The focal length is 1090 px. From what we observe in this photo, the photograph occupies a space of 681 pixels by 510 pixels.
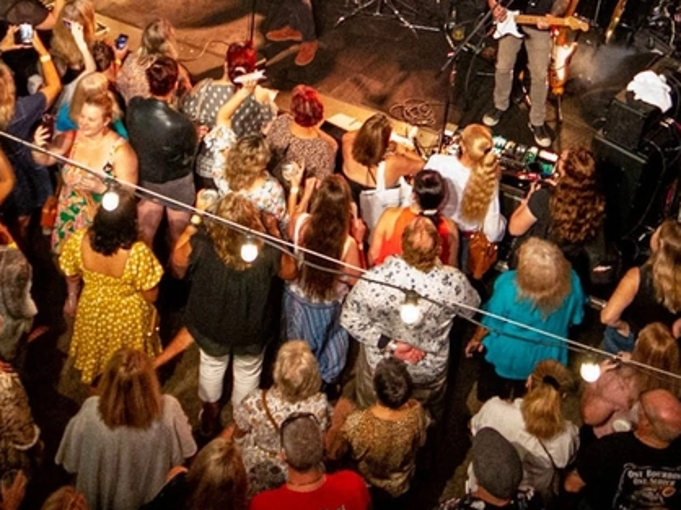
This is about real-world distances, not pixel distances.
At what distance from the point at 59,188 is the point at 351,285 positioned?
5.25 feet

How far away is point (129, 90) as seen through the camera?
5.79 metres

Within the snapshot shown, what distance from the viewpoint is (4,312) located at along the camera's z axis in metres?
4.54

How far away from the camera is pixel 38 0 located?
21.2 feet

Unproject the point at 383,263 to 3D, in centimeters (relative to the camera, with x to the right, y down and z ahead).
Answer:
(18, 3, 478)

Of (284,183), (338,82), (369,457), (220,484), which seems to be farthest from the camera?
(338,82)

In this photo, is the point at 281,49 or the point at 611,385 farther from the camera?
the point at 281,49

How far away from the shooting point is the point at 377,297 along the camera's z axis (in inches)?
184

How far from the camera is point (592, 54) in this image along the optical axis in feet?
30.0

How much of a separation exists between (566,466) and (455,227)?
131 centimetres

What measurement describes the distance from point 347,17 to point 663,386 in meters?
5.70

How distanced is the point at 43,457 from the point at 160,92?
1.88 meters

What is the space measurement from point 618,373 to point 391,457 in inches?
36.6

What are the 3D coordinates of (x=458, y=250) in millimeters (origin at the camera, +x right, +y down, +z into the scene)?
(575, -33, 5547)

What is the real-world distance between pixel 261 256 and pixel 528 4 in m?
4.50

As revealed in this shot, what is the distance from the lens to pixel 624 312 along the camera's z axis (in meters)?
5.89

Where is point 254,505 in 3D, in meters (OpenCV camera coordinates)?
(-0.30, 0.85, 3.81)

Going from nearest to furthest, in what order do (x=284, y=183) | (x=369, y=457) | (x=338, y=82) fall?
(x=369, y=457), (x=284, y=183), (x=338, y=82)

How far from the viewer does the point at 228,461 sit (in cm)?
371

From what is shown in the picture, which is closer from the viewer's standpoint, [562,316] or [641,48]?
[562,316]

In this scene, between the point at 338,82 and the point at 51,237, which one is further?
the point at 338,82

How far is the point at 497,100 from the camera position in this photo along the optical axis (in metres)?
8.15

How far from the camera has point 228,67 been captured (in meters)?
6.78
